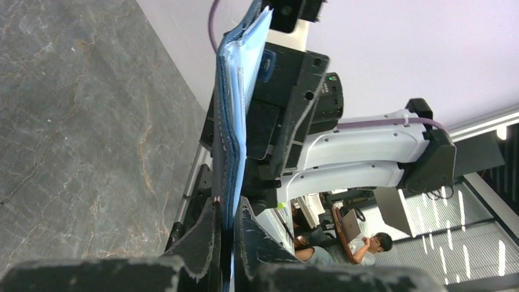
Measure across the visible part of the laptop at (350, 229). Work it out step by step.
Physical size: about 27.3 cm
Opposite edges: (347, 214), (353, 238)
Size in the image = sqrt((353 - 347)^2 + (238 - 214)^2) = 25 px
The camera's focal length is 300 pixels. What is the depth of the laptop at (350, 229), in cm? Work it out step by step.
Distance = focal length * physical size / size in the image = 300 * 27.3 / 25 = 327.6 cm
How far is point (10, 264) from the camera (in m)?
0.232
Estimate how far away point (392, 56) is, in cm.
64.9
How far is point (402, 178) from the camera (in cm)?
45.0
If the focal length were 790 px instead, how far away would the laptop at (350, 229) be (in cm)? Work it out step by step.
Distance = focal length * physical size / size in the image = 790 * 27.3 / 25 = 862.7 cm
